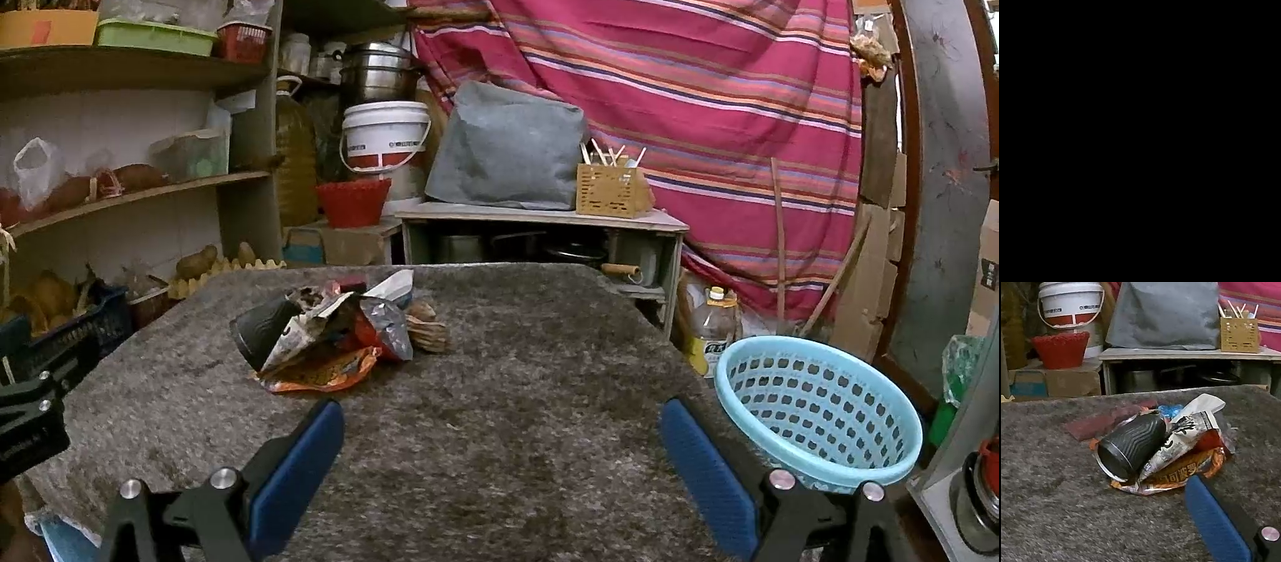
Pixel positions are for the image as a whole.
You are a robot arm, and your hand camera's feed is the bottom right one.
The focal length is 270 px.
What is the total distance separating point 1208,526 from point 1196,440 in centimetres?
21.3

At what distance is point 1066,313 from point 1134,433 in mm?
958

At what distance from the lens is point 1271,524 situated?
0.815 ft

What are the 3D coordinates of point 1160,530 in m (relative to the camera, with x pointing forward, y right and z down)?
(0.259, 0.024, 0.108)

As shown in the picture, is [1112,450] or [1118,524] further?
[1112,450]

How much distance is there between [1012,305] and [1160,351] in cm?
64.0

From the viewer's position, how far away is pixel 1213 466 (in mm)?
331

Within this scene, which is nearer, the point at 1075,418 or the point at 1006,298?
the point at 1075,418

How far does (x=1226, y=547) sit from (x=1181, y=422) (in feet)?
0.782

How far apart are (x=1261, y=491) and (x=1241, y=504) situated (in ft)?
0.131

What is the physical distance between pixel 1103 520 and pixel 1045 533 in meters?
0.061

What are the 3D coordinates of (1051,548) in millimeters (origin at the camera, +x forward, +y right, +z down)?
(231, -79, 123)

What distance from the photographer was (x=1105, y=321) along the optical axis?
1.218 m

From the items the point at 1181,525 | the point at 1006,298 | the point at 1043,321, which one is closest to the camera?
the point at 1181,525

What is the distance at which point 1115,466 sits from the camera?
0.318 metres

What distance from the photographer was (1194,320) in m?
1.011

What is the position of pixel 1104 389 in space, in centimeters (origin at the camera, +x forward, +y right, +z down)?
(105.0, -14.0, -12.7)

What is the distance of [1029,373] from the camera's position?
0.922m

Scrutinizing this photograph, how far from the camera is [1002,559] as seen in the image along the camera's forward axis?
0.207 metres

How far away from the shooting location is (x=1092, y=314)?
1.129 meters

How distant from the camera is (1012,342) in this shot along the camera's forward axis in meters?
0.998

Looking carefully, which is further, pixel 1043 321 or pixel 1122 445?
pixel 1043 321

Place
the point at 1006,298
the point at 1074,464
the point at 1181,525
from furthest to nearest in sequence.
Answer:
the point at 1006,298, the point at 1074,464, the point at 1181,525
